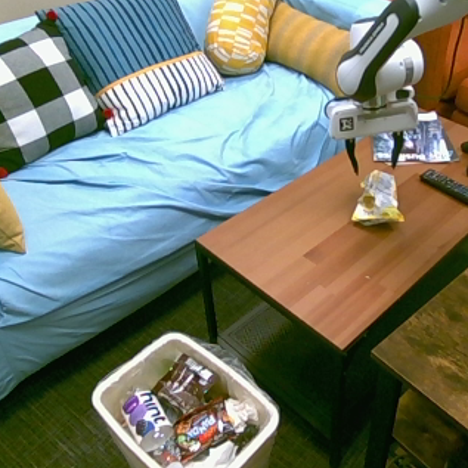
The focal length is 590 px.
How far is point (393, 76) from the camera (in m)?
1.096
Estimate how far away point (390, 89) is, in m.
1.113
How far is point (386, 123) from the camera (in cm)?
127.8
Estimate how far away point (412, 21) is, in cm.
94.5
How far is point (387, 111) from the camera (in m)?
1.268
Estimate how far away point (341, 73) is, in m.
1.093
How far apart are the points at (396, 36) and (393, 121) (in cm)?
33.2
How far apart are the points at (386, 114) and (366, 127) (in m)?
0.050
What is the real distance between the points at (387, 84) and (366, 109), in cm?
15.5
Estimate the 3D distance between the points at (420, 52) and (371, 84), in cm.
13.0
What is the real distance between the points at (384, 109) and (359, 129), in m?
0.068
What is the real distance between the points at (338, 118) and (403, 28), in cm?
33.6
